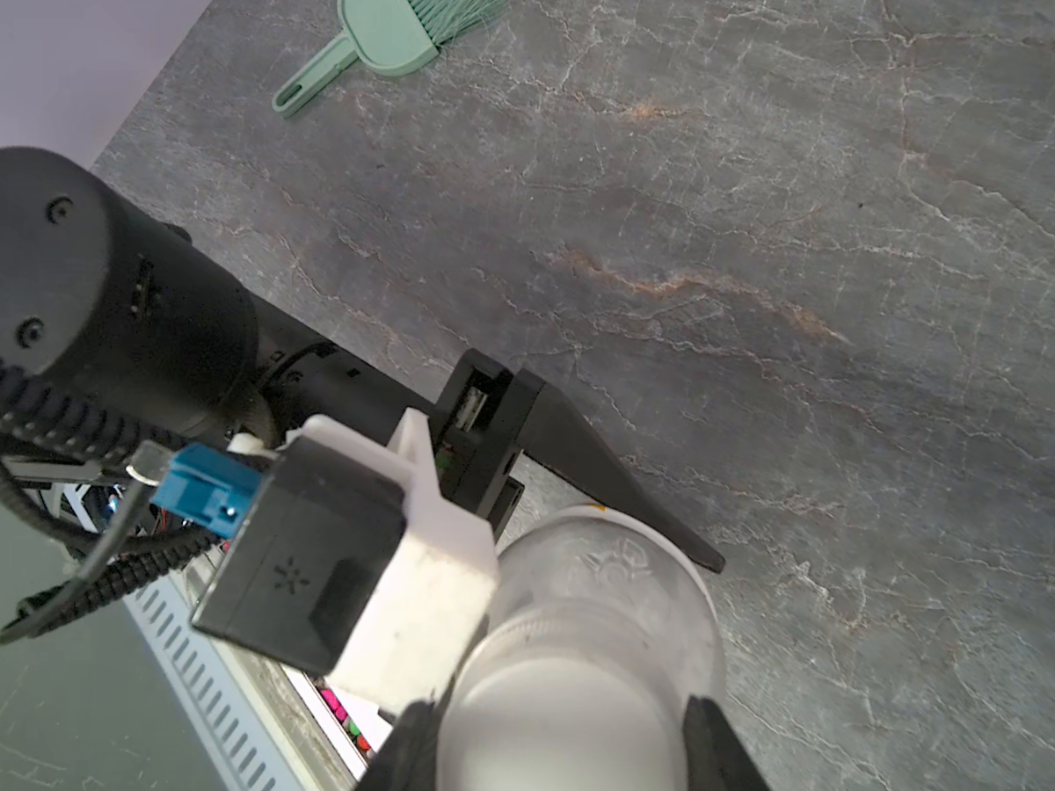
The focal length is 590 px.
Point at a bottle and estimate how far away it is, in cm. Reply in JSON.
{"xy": [563, 780], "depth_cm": 8.7}
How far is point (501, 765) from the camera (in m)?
0.088
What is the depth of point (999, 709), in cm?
26.6
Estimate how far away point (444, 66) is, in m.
0.434
